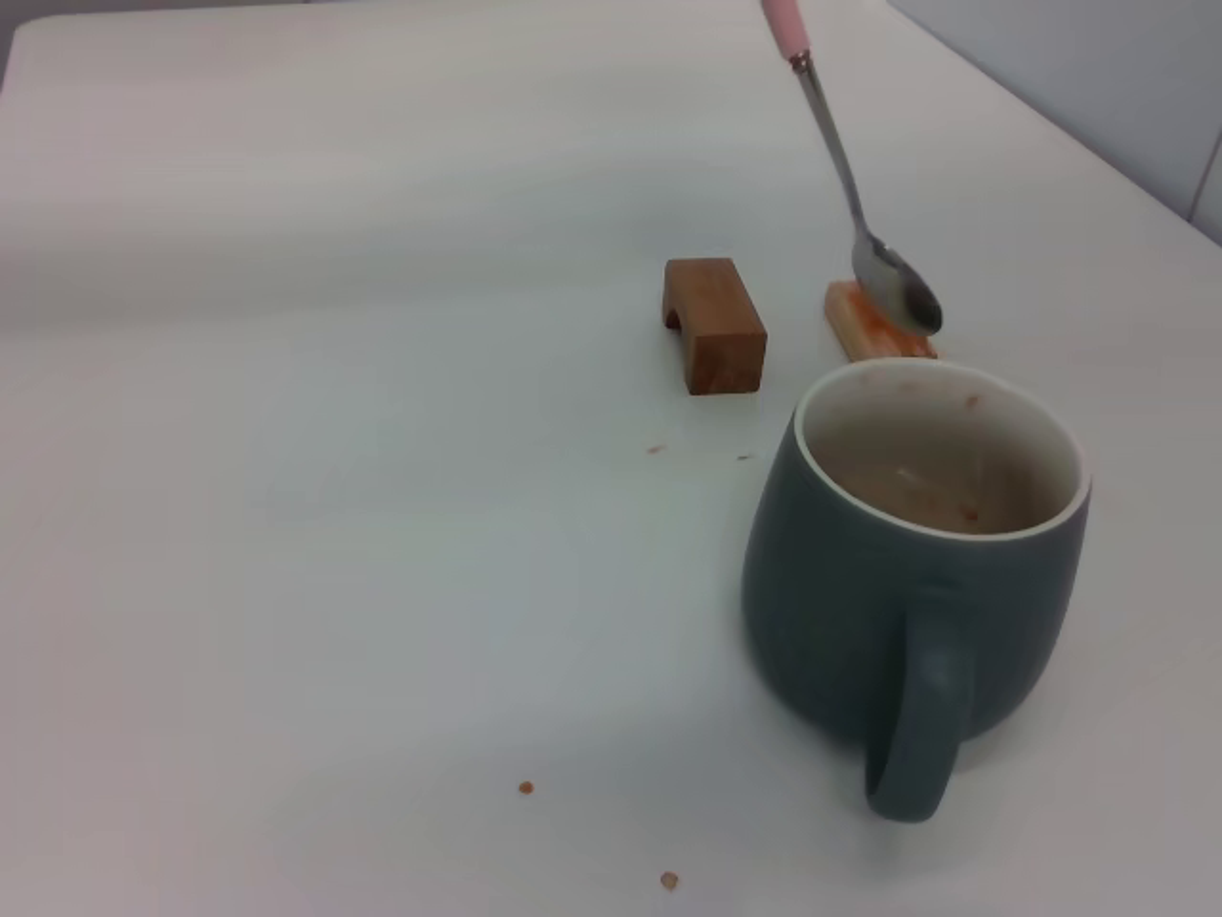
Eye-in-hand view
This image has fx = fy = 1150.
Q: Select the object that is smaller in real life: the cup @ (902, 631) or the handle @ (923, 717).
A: handle
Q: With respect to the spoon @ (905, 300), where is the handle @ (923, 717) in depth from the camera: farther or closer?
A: closer
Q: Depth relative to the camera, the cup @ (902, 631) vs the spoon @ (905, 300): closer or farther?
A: closer
